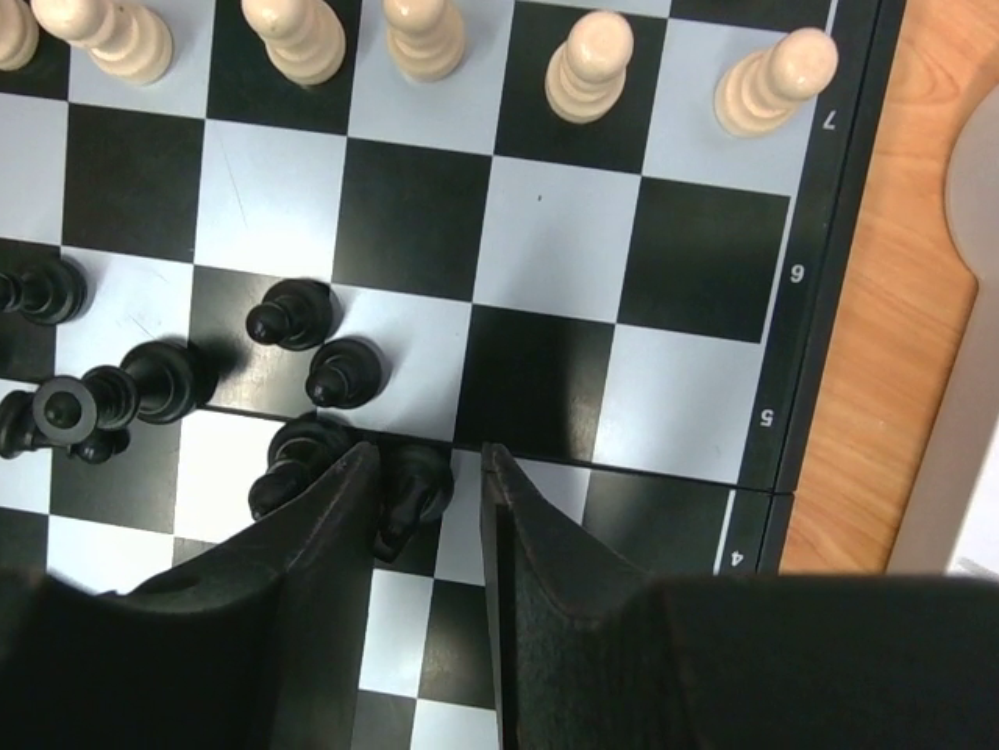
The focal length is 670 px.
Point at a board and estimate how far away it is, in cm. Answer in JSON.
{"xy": [584, 272], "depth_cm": 14.5}
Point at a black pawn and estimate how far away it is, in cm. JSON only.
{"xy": [289, 321], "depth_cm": 13.2}
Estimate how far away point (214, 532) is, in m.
0.160
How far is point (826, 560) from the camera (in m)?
0.168
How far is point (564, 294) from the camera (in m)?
0.146
